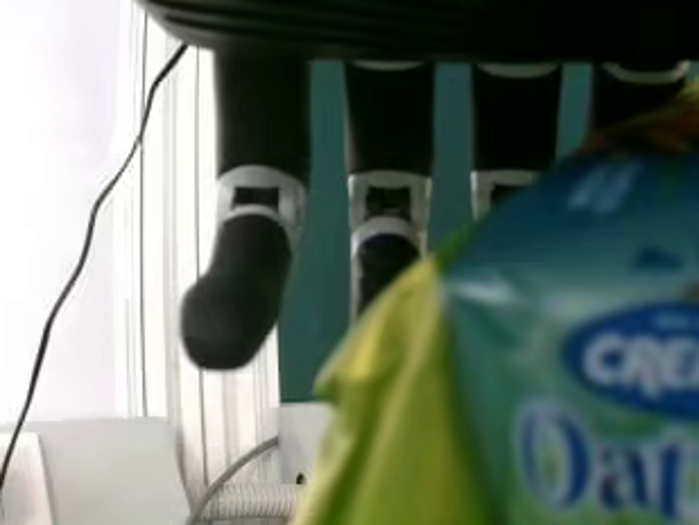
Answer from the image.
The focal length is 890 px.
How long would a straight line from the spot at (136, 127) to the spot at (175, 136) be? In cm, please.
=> around 2.8 centimetres
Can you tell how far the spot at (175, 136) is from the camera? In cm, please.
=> around 62.1 centimetres
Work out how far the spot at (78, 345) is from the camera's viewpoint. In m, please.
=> around 0.576 metres
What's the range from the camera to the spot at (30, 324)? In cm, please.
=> around 56.4 centimetres
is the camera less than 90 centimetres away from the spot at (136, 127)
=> yes
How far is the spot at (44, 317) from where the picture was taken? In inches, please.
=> around 22.4 inches
